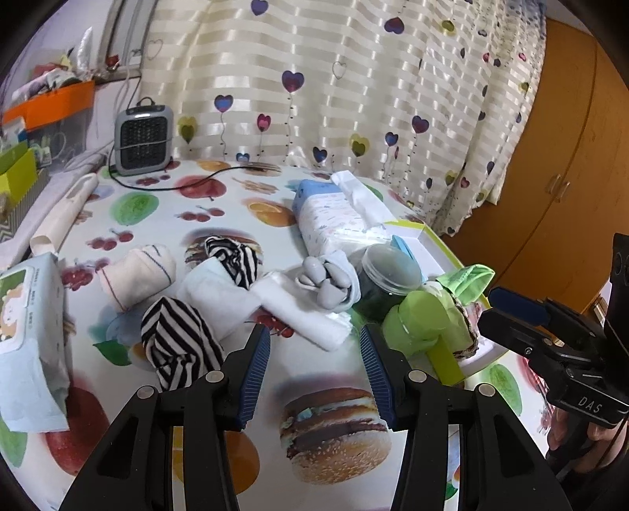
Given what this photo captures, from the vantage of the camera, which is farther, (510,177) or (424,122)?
(510,177)

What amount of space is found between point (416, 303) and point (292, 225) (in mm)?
214

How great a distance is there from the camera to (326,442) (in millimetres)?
154

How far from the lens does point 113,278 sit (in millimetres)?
152

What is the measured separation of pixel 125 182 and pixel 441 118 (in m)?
0.949

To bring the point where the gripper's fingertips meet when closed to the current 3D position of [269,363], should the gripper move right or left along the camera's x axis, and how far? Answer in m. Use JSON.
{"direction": "left", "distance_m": 0.037}

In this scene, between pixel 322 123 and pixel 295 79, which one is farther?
pixel 322 123

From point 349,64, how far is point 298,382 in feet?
2.294

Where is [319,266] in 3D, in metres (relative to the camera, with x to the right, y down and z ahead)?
(0.005, -0.001, 0.207)

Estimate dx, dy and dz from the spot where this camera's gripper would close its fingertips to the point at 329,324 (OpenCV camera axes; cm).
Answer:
(1.4, 1.7, 8.3)

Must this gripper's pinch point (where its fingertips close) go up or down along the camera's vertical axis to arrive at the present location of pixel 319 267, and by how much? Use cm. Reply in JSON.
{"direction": "up", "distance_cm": 3.4}

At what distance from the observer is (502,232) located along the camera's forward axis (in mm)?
824

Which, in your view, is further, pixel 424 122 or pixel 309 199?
pixel 424 122

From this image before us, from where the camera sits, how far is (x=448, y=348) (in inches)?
8.43

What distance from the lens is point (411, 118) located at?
662 millimetres

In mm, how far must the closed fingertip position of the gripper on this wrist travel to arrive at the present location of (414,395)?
71

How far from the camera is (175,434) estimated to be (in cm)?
12.3

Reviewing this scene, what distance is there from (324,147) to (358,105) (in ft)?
0.553

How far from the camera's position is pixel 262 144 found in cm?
57.4

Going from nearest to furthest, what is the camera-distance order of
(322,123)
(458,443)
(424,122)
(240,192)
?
(458,443), (240,192), (322,123), (424,122)

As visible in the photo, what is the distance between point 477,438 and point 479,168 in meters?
1.072

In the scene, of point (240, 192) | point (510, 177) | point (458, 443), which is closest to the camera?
point (458, 443)

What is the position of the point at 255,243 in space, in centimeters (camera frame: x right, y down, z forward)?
(-7.4, -3.1, 30.1)

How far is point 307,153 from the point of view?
25.90 inches

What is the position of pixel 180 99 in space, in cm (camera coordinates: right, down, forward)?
(-31.8, -40.0, 41.0)

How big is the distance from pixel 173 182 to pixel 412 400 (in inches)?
17.87

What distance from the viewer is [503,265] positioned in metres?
0.827
